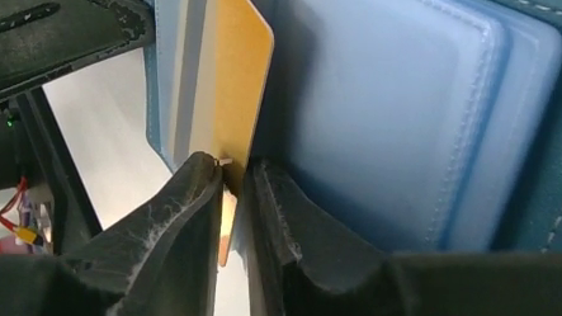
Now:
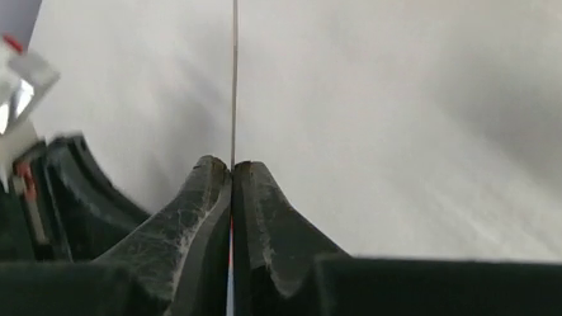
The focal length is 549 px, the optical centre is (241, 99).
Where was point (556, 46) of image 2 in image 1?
out of view
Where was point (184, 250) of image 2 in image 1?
on the gripper
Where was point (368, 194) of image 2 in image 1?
out of view
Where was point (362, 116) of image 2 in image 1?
out of view
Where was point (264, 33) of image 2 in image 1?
out of view
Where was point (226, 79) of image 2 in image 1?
out of view
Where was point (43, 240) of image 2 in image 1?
out of view
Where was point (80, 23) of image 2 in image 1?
out of view
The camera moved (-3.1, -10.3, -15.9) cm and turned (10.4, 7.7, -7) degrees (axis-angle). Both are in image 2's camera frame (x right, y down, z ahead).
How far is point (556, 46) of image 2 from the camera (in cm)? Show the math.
Match in image 1: out of view, so can't triangulate
Estimated depth ≈ 20.8 cm
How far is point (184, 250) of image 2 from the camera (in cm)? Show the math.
Match in image 1: it moves with the camera, so can't triangulate
Estimated depth ≈ 8.0 cm
